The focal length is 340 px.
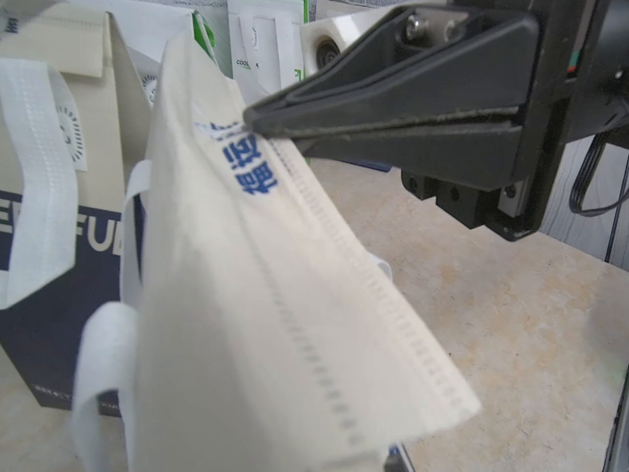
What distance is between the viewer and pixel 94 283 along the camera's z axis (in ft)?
0.73

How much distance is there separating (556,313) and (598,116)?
394 millimetres

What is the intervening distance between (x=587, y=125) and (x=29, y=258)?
251 millimetres

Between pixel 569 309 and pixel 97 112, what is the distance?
538 mm

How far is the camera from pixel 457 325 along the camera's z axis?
392 millimetres

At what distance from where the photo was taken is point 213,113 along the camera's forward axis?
111 millimetres

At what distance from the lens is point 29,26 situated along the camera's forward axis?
18.5 centimetres

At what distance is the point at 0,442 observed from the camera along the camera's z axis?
0.932 feet

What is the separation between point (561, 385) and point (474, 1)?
37.9 cm

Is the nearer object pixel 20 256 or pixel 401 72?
pixel 401 72

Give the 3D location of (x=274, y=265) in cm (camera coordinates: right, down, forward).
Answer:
(-0.9, 0.7, 8.6)

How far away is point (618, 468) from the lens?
0.25 metres

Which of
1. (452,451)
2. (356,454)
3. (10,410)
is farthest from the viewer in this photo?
(10,410)

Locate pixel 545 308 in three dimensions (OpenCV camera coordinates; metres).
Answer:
(0.322, 0.095, 0.417)

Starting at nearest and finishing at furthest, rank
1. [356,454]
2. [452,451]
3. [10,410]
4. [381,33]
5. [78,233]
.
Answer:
[356,454]
[381,33]
[78,233]
[452,451]
[10,410]

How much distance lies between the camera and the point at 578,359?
35.1 cm

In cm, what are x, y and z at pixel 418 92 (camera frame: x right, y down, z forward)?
(2.9, -3.6, 9.1)

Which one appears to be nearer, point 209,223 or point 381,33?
point 209,223

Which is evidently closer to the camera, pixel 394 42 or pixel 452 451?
pixel 394 42

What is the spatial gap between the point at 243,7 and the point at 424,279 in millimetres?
471

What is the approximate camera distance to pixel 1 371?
1.096 feet

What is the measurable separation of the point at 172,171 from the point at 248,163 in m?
0.02

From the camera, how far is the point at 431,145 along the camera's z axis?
9.8 centimetres
